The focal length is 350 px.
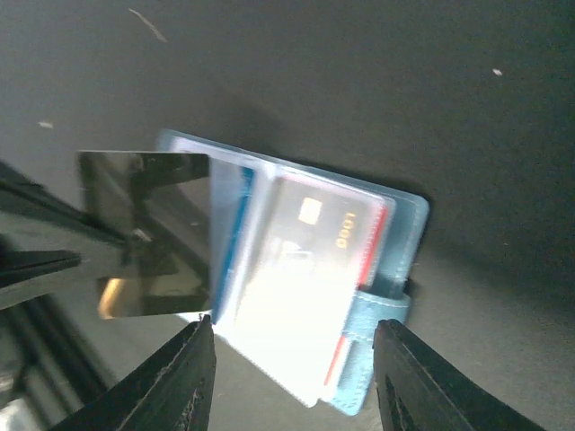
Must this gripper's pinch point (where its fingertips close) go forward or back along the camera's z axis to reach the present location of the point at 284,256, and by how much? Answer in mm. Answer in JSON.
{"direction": "forward", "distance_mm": 72}

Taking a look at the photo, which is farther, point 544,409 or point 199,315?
point 199,315

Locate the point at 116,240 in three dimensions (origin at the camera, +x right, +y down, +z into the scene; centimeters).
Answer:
(-7.6, 1.1, 15.8)

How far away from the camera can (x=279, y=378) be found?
167 mm

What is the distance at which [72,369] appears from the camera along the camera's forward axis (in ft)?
0.855

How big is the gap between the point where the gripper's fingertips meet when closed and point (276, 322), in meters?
0.076

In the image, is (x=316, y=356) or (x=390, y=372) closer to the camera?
(x=390, y=372)

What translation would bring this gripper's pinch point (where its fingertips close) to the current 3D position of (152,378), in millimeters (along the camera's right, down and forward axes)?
(-26, -5, -34)

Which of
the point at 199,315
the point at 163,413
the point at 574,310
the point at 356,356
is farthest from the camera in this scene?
the point at 199,315

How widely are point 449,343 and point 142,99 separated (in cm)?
22.6

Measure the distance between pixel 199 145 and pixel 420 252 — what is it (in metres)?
0.128

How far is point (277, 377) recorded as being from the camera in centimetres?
16.7

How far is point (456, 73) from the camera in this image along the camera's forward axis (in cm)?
14.5

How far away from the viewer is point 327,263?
0.509 ft

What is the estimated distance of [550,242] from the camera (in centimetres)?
12.9

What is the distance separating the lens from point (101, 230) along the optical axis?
0.155m

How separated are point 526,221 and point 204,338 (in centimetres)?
12.4

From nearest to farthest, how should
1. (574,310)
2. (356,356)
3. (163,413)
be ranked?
(163,413) < (574,310) < (356,356)

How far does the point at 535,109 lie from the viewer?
132 millimetres

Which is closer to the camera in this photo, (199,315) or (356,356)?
(356,356)

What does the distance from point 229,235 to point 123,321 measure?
0.115 meters

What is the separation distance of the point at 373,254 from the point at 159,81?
175mm

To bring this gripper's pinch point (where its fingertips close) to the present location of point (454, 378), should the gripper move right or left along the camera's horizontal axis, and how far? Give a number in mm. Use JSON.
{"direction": "right", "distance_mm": 27}

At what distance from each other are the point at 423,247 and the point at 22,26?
37.3cm

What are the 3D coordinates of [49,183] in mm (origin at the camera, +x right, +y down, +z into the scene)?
(-189, -27, 281)

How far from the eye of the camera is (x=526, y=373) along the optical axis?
0.132m

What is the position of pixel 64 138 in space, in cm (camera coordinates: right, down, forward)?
(-17.2, -6.1, 27.3)
